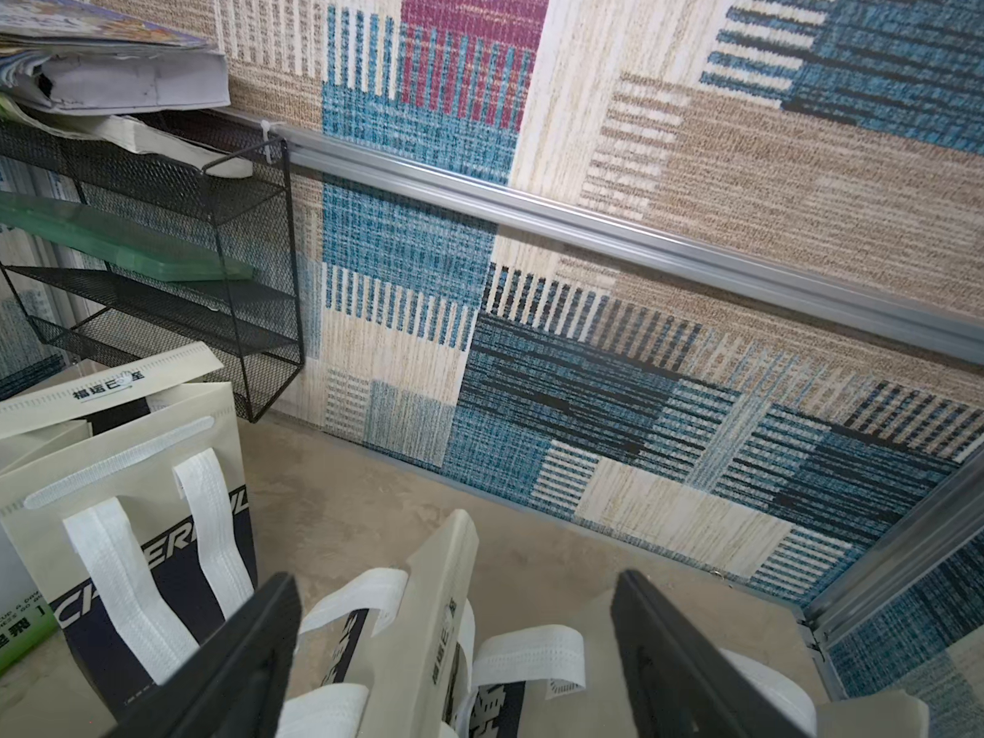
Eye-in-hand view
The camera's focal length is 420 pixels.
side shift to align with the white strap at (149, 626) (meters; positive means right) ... -0.18
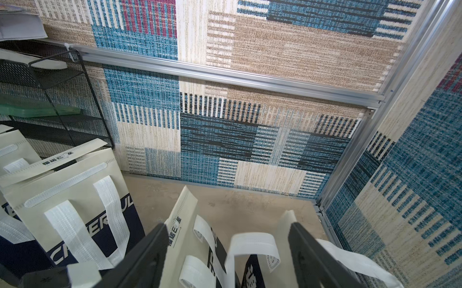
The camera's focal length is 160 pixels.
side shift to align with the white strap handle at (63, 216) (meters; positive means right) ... -0.22
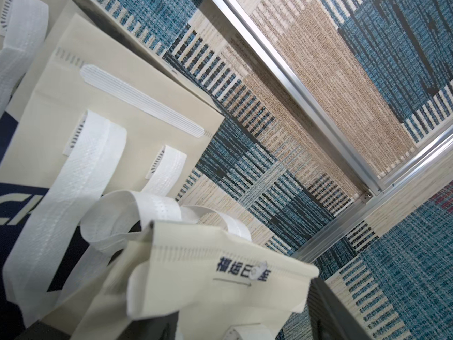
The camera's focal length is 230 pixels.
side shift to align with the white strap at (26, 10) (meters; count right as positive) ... -0.16
